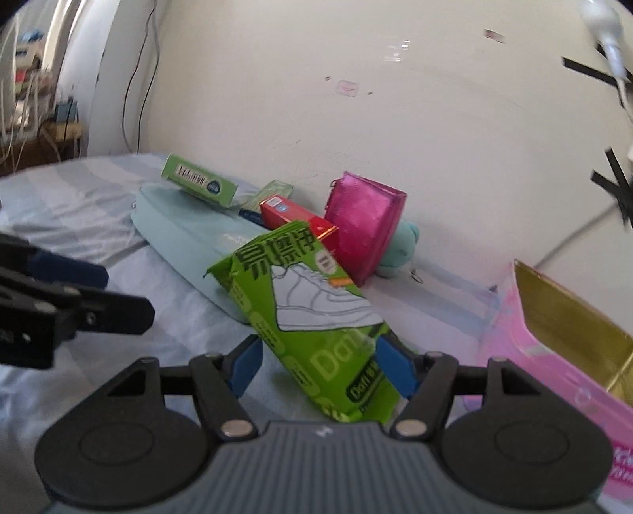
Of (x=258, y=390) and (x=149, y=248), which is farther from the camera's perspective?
(x=149, y=248)

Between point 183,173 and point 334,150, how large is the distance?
24.7cm

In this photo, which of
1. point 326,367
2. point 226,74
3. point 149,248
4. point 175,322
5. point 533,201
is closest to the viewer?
point 326,367

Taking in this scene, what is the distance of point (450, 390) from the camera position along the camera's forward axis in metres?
0.073

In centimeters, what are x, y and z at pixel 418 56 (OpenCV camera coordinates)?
(13.1, -30.0, 30.9)

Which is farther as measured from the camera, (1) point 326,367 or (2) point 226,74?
(2) point 226,74

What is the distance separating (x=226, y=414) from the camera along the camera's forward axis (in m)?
0.060

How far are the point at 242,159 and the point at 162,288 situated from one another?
1.203 feet

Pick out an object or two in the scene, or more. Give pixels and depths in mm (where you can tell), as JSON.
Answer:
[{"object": "striped bedsheet", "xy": [79, 206], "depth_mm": 208}, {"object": "soft toy", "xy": [400, 253], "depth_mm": 288}, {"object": "wipes packet", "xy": [312, 316]}]

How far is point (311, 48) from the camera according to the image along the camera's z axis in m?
0.351

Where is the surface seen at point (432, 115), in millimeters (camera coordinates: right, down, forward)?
(147, -215, 338)

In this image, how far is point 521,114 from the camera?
0.289 meters

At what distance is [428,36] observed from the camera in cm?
29.1

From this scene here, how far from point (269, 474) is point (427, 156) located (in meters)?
0.404

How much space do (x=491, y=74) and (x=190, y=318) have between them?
0.442 metres

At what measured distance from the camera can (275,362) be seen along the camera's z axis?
0.139 metres

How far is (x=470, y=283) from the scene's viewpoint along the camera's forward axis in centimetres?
33.6

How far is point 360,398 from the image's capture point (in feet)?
0.380
